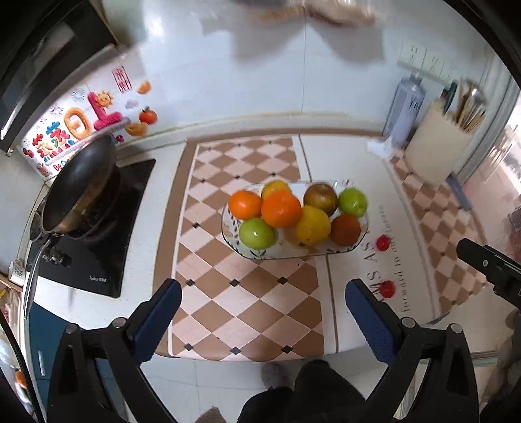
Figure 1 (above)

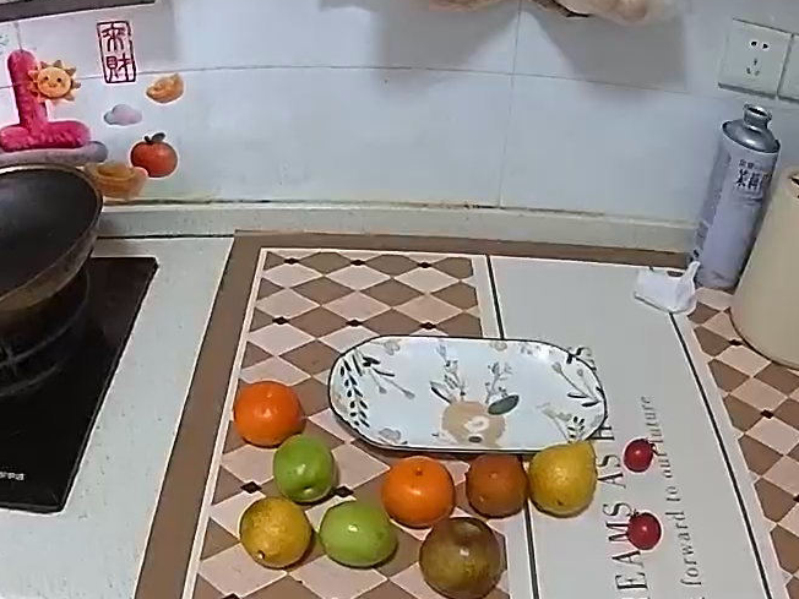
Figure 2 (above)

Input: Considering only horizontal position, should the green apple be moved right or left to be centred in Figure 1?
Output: left
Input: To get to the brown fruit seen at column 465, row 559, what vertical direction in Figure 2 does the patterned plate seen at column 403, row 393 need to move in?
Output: down
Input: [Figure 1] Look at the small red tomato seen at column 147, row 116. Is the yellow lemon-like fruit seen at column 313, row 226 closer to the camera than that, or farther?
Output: closer
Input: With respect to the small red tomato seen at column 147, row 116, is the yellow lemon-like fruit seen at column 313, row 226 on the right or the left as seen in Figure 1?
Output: right
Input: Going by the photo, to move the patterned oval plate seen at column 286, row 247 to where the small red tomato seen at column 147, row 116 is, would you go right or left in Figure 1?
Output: left
